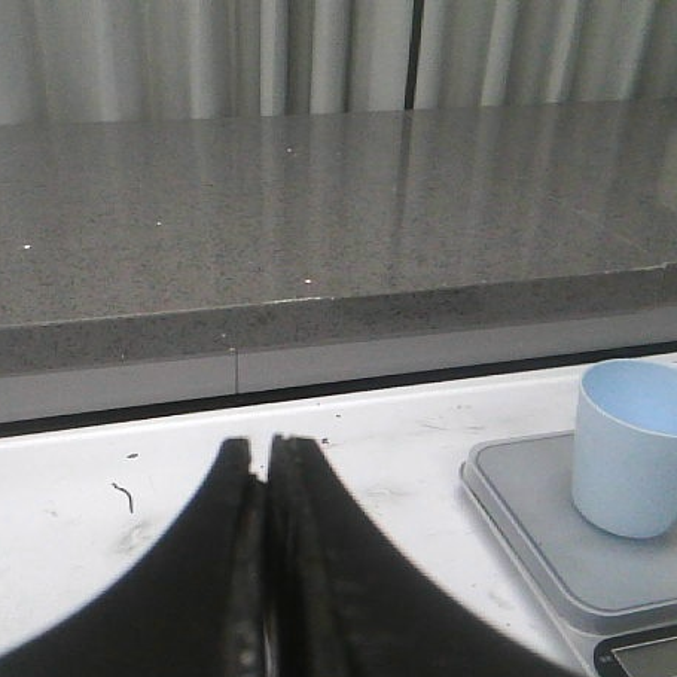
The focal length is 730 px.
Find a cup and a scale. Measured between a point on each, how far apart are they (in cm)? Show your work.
Cup: pixel (656, 469), depth ≈ 38.5 cm
Scale: pixel (650, 613), depth ≈ 38.3 cm
Offset across the image ≈ 7.5 cm
Depth offset = 38.5 - 38.3 = 0.2 cm
Distance = √(offset across the image² + depth offset²) = √(7.5² + 0.2²) = 7.5 cm
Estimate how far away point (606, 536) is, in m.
0.423
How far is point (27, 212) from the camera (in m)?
0.742
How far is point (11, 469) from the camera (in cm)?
53.4
